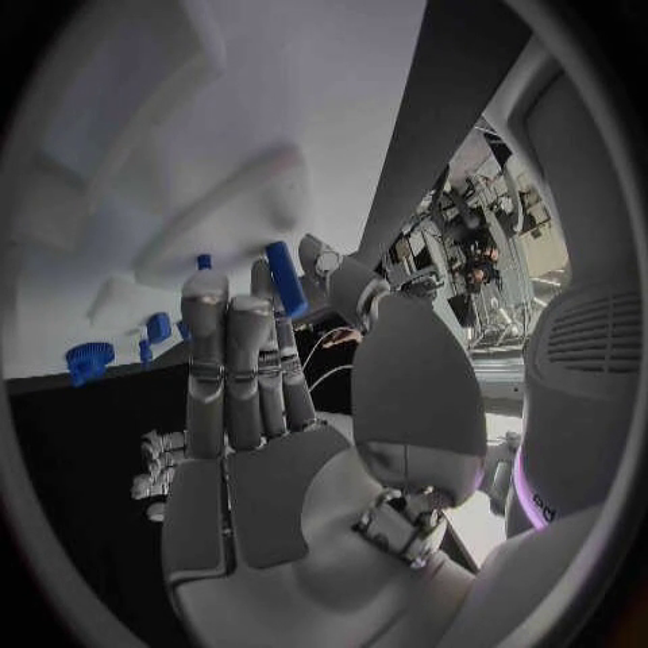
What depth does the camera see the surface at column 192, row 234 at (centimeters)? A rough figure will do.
8 centimeters.
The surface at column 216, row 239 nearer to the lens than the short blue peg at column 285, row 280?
Yes.
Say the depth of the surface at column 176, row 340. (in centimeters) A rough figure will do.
24 centimeters.
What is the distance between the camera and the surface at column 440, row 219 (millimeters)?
1897 millimeters.
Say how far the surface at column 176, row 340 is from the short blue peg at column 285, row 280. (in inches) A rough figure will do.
10 inches.
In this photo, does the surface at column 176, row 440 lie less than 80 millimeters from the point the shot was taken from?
No.
